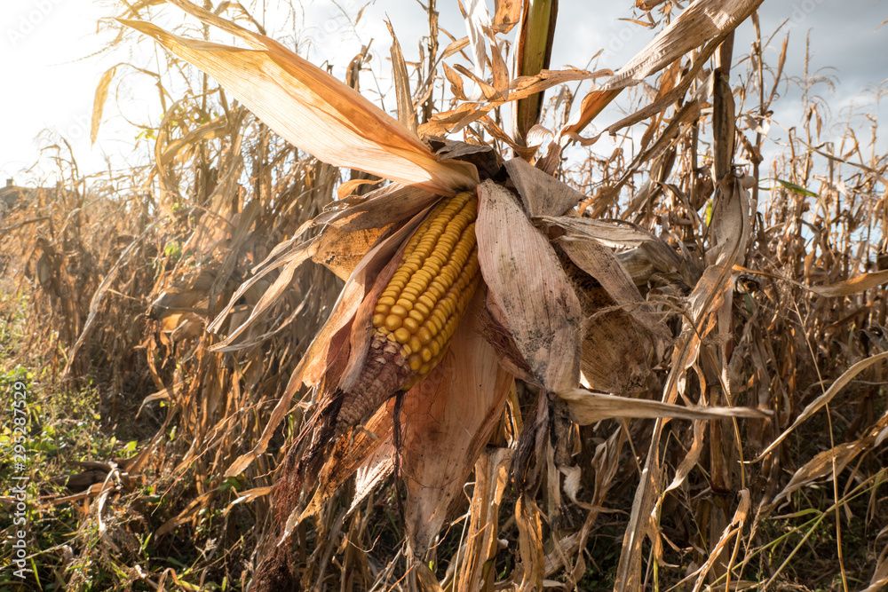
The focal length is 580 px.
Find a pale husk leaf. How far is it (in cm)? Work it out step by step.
Position in the image: (448, 426)
Edge pixels: (414, 556), (480, 290)
Span in pixels = √((480 - 414)² + (556 - 290)²) = 274 px
Physical span ≈ 18.3 cm
Distance = focal length · physical span / span in pixels = 580 · 18.3 / 274 = 38.7 cm
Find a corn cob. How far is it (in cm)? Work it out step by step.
Position in the image: (419, 307)
Edge pixels: (341, 433), (474, 195)
Span in pixels = √((474 - 341)² + (433 - 195)²) = 273 px
Physical span ≈ 16.4 cm
Distance = focal length · physical span / span in pixels = 580 · 16.4 / 273 = 34.8 cm
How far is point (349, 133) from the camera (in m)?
0.402
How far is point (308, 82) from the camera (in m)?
0.377
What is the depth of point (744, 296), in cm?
54.3
